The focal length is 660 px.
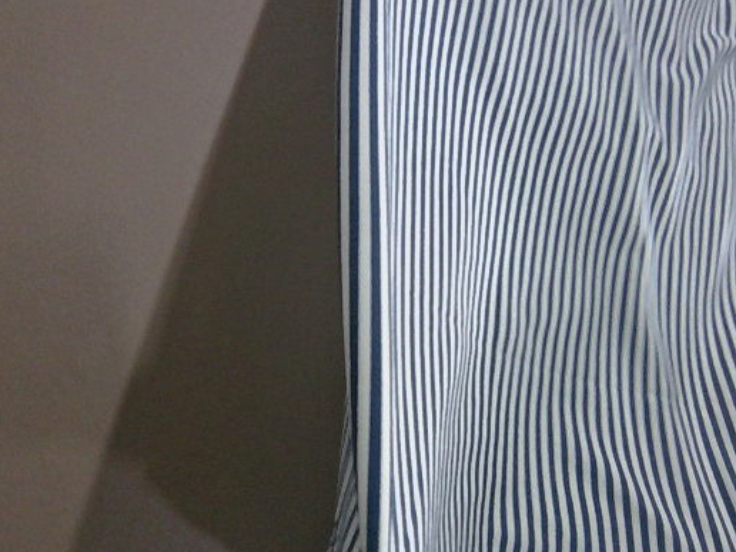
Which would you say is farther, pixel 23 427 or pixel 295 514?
pixel 295 514

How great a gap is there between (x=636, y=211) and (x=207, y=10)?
198mm

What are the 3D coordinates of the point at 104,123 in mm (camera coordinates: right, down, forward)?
(-84, -49, 209)

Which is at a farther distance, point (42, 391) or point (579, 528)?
point (579, 528)

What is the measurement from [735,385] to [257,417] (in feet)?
0.72

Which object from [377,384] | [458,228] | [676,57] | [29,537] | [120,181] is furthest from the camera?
[676,57]

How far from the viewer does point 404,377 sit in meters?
0.21

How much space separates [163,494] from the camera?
20.8 centimetres

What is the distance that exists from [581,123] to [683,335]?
107 millimetres

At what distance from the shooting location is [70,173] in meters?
0.20

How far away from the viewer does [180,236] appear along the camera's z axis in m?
0.22

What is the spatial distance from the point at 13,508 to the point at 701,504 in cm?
26.6

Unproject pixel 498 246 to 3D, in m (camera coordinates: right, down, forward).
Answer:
(0.054, -0.012, 0.277)

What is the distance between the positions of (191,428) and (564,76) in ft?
0.70

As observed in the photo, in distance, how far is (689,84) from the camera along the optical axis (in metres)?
0.32

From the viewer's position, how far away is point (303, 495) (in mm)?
232

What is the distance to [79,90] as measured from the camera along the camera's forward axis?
20.6 centimetres

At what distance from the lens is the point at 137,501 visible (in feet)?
0.67

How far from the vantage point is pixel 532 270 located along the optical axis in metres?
0.28

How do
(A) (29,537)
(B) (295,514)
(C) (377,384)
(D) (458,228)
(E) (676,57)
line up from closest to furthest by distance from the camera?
(C) (377,384) < (A) (29,537) < (B) (295,514) < (D) (458,228) < (E) (676,57)

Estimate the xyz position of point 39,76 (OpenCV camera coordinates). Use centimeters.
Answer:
(-10.1, -6.1, 20.0)

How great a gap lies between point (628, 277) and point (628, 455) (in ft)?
0.25
